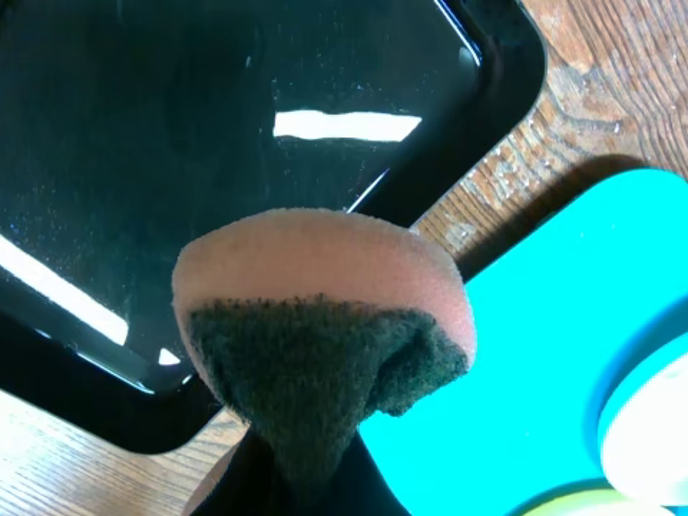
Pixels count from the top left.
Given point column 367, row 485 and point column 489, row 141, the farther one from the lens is point column 489, row 141.
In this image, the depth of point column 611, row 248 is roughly 0.289 meters.
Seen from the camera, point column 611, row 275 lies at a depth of 0.299 meters.
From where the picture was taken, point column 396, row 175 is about 0.235 meters away.
